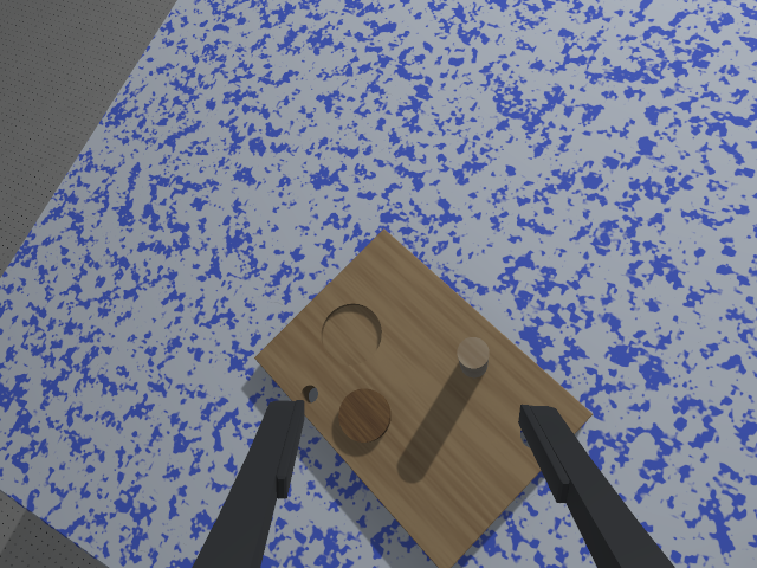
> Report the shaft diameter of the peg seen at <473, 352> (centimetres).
1.6
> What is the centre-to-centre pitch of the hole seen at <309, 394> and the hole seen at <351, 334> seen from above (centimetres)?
4.5
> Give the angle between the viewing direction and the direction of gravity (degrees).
19
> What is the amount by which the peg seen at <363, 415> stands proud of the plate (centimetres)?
0.6
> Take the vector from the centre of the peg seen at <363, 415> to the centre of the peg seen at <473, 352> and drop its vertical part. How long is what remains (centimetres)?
7.1
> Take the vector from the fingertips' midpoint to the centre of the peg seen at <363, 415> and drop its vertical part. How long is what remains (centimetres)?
5.3
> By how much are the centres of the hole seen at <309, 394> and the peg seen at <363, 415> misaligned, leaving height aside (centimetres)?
3.8
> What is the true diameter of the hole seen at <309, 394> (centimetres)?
1.1
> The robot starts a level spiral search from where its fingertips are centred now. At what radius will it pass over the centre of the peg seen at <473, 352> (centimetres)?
3.8
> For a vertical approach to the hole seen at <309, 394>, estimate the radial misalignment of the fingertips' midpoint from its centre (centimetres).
9.0
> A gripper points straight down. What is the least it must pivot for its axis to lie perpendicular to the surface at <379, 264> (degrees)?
0
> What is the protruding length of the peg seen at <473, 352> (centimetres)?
4.3
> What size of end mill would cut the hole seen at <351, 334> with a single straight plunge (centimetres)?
3.9
